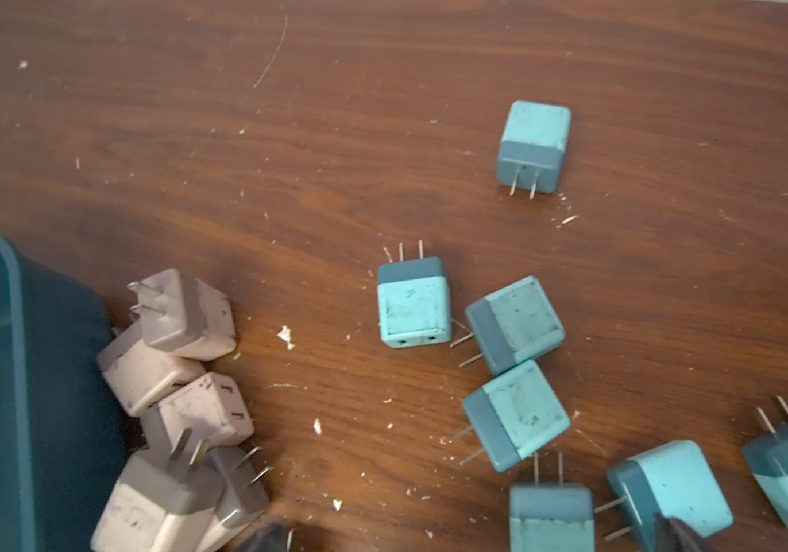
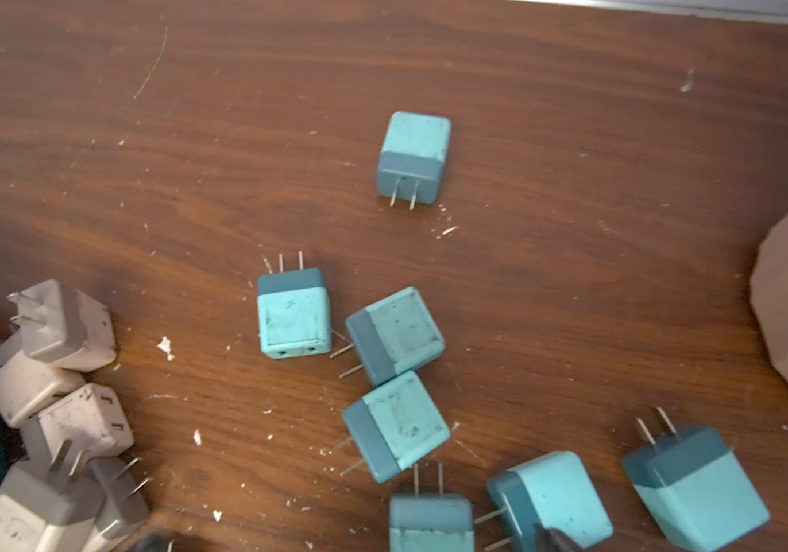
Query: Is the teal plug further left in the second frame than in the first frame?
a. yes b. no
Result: a
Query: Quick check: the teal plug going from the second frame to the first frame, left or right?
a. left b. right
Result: b
